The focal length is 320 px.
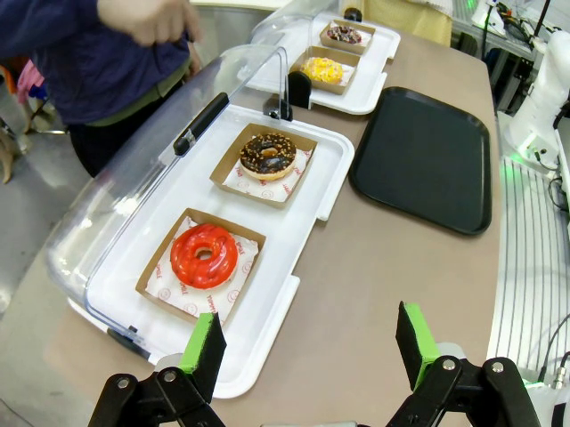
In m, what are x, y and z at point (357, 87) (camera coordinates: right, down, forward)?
(0.163, -0.293, 0.671)

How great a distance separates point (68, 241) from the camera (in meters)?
0.259

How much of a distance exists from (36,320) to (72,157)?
1.076m

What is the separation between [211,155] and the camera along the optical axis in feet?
1.829

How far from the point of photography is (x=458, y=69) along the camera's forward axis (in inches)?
30.11

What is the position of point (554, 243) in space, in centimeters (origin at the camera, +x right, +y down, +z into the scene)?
(66.0, 6.1, 59.2)

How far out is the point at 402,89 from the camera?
669mm

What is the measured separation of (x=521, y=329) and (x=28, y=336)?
6.269 ft

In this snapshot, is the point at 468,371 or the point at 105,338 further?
the point at 105,338

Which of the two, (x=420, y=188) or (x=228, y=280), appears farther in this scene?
(x=420, y=188)

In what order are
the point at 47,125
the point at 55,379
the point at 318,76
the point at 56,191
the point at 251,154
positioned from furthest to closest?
1. the point at 47,125
2. the point at 56,191
3. the point at 55,379
4. the point at 318,76
5. the point at 251,154

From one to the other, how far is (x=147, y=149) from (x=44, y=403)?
4.949ft

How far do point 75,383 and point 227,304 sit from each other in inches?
10.15

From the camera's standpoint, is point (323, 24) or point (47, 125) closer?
point (323, 24)

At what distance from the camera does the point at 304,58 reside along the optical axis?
706 millimetres

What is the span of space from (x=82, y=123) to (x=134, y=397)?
0.710 m

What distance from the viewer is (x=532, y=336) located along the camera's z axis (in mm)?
480

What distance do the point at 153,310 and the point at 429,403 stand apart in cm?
40.3

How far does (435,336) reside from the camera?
0.389 metres

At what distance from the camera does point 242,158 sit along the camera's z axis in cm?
51.8

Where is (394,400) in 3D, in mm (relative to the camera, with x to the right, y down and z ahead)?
(138, 229, 344)

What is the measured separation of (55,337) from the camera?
374 mm

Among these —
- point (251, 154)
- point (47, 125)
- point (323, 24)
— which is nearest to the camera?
point (251, 154)
